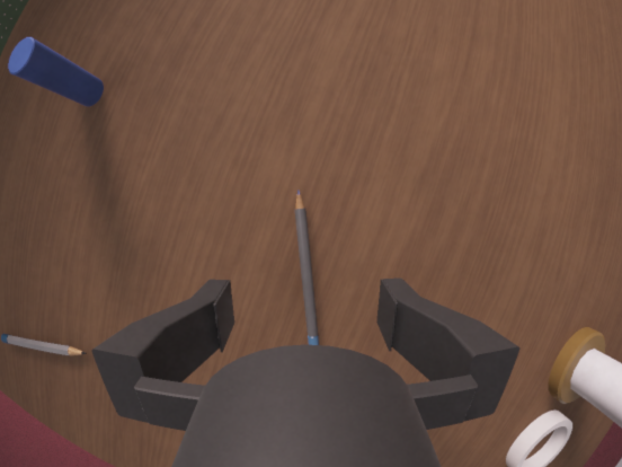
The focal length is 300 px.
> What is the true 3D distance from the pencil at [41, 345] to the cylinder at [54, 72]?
22.7cm
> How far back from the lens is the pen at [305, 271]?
19.4cm
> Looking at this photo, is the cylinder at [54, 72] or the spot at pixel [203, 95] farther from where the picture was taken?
the spot at pixel [203, 95]
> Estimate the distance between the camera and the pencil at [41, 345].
18.4cm
